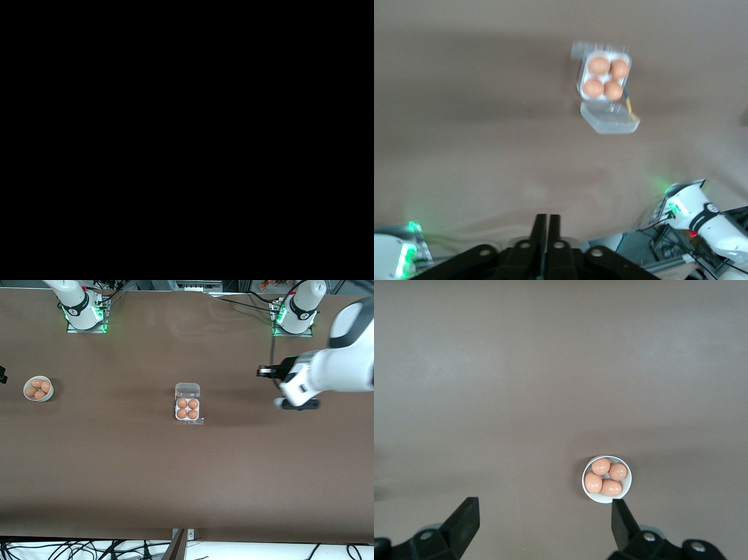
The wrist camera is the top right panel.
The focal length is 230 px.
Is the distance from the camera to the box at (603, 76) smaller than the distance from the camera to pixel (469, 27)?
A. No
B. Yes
A.
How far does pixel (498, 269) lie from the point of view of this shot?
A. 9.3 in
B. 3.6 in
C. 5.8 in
B.
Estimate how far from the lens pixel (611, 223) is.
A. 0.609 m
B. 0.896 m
B.
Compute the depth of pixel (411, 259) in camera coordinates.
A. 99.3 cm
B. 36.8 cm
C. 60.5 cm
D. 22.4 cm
C.
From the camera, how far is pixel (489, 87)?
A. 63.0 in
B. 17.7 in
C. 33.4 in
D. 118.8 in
B.
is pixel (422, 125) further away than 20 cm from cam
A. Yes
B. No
A.
